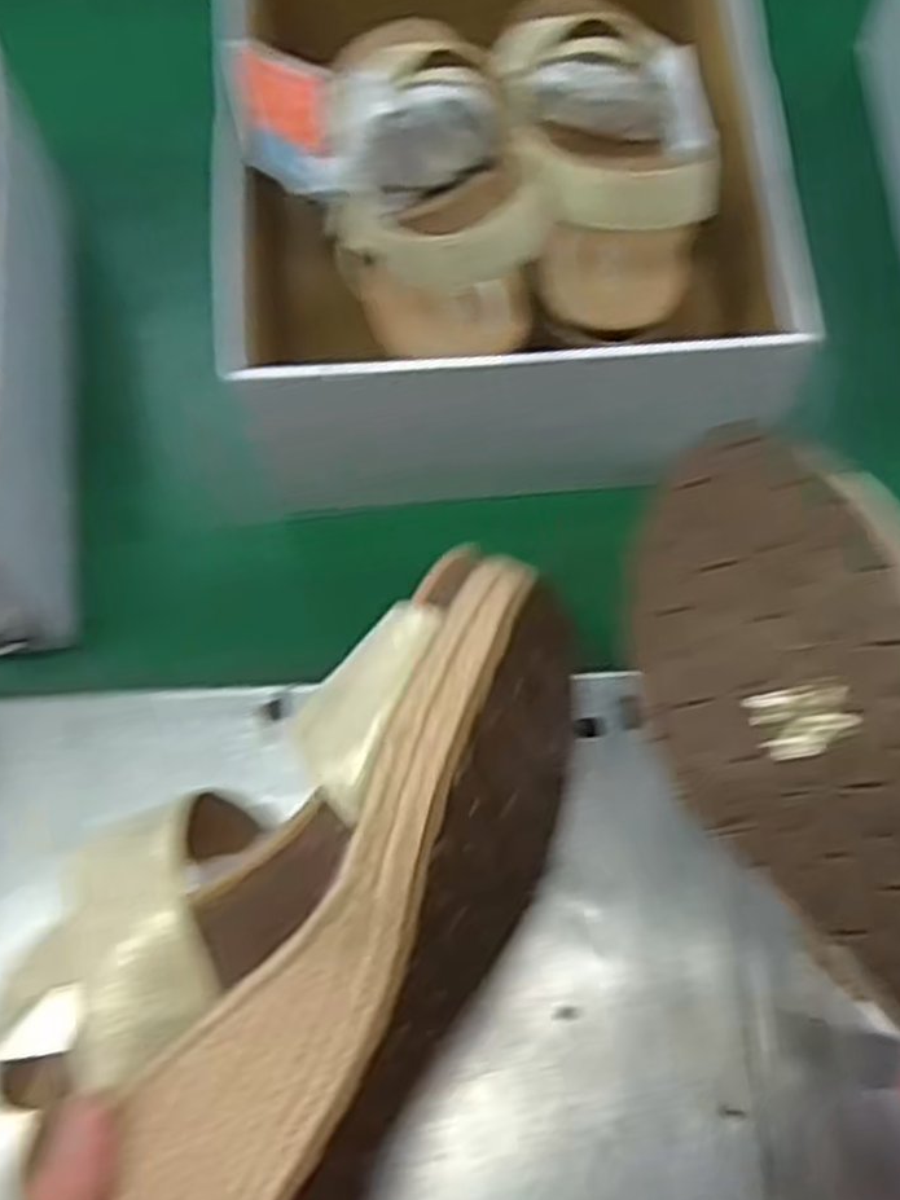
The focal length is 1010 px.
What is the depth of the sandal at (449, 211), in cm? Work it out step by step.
Edges: (435, 23), (435, 361)
True size ≈ 14.9 cm
Apparent size = 361 - 23 = 338 px
Depth = focal length * true size / apparent size = 1010 * 14.9 / 338 = 44.5 cm
